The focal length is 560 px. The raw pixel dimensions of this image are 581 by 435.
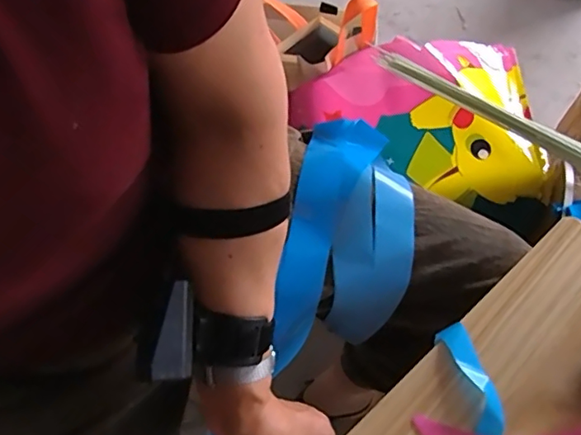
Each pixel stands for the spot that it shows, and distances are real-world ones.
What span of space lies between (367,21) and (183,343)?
2.272 ft

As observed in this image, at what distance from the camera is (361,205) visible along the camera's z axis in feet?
1.769

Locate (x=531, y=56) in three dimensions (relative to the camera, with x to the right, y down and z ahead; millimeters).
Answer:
(591, -394, 1303)

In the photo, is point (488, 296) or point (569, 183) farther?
point (569, 183)

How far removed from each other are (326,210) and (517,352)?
22.2 centimetres

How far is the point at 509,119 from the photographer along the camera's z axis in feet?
2.529

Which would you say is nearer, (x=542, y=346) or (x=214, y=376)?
(x=214, y=376)

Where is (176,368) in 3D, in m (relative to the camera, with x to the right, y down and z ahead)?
(-0.076, 0.103, 0.392)

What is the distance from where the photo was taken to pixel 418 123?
35.04 inches

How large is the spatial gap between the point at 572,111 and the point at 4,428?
835 mm

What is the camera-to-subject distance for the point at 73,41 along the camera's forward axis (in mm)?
228

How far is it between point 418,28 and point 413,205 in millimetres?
928

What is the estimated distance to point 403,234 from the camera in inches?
21.08

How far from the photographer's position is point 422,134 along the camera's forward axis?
88.6 centimetres

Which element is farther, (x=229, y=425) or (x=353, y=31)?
(x=353, y=31)

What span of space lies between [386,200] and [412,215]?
29 mm

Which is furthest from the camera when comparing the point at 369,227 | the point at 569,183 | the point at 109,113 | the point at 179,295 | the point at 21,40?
the point at 569,183

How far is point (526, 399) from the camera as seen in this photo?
467mm

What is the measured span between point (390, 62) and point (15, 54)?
0.672 m

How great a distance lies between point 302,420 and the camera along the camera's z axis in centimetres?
45.9

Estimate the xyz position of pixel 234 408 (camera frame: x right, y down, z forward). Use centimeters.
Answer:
(-4.0, 14.2, 42.0)

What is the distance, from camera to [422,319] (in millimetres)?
557

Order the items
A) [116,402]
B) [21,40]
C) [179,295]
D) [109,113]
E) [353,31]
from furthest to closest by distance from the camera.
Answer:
[353,31] > [116,402] > [179,295] > [109,113] > [21,40]
